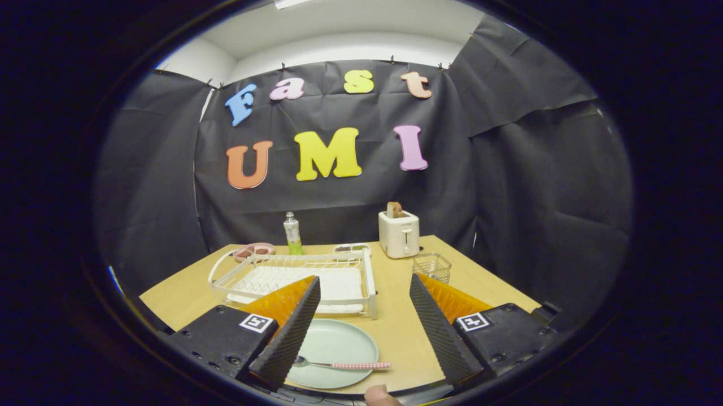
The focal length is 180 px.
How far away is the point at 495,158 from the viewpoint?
2.482 feet

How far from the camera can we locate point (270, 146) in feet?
2.86

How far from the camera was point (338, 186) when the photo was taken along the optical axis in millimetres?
935

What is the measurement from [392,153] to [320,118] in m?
0.47

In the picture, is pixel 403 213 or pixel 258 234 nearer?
pixel 403 213

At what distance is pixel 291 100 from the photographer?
85.2 centimetres

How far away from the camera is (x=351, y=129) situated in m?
0.92

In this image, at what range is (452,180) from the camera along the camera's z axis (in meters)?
0.98

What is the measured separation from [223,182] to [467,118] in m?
1.60

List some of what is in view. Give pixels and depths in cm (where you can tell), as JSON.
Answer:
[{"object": "toaster", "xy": [399, 232], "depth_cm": 63.6}, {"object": "white dish rack", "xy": [339, 285], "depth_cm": 46.1}, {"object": "pale green plate", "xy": [333, 352]}, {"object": "wire basket", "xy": [432, 267]}]

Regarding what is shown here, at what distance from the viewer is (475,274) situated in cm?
43.3

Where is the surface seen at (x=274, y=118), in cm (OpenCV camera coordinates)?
(-55.3, -61.6, 85.3)

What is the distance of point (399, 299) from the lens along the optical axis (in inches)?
15.23

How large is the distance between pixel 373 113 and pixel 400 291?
1006mm

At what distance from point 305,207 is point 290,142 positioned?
0.43 meters

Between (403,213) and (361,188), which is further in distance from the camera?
(361,188)

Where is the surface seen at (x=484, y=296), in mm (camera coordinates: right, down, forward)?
(282, 244, 315)
